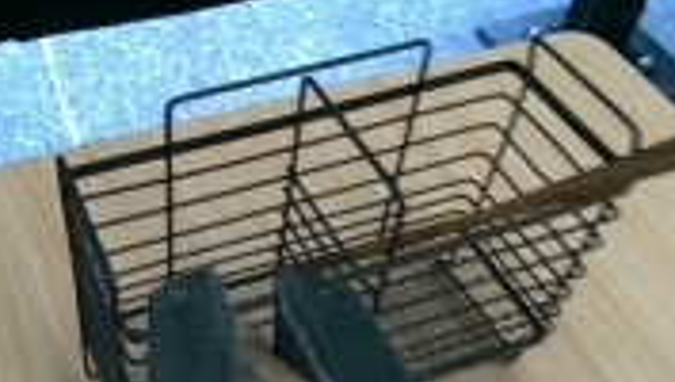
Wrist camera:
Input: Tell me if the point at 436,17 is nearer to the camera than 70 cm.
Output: No.
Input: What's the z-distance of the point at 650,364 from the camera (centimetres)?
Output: 43.5 cm.
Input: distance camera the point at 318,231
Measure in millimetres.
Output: 463 mm.
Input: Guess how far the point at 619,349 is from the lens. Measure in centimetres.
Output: 43.9 cm.
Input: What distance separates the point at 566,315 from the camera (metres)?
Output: 0.450 m.
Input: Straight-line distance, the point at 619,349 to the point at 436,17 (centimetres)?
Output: 140.5 cm.
